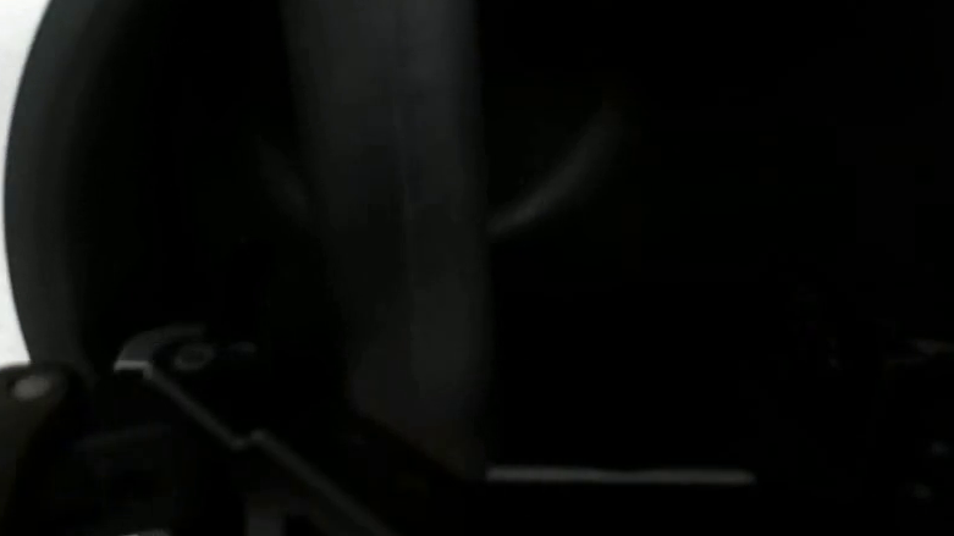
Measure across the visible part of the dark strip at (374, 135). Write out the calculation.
Physical size ≈ 2.5 cm
Opposite edges: (301, 139), (480, 130)
Size in the image = sqrt((480 - 301)^2 + (139 - 130)^2) = 179 px
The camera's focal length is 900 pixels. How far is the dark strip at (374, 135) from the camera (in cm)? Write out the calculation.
Distance = focal length * physical size / size in the image = 900 * 2.5 / 179 = 12.6 cm
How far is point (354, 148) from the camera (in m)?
0.123
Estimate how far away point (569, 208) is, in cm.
26.9
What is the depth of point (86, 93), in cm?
13.4
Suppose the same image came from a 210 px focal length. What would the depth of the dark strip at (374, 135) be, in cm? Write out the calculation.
Distance = focal length * physical size / size in the image = 210 * 2.5 / 179 = 2.9 cm
